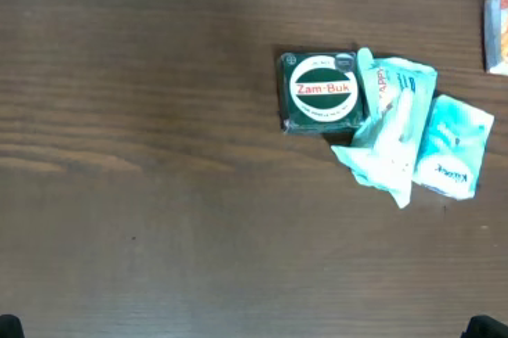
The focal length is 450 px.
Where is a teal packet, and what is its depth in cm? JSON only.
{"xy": [458, 129], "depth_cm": 36.3}
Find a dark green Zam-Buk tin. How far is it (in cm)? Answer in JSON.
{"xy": [323, 105], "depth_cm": 36.0}
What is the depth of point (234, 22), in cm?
39.1
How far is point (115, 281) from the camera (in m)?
0.35
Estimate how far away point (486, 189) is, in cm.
39.0
